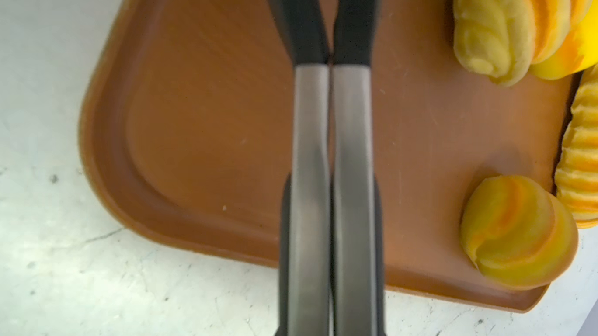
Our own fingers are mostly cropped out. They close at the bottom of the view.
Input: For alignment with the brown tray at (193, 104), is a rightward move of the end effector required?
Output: no
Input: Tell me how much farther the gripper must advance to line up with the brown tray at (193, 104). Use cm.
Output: Roughly 4 cm.
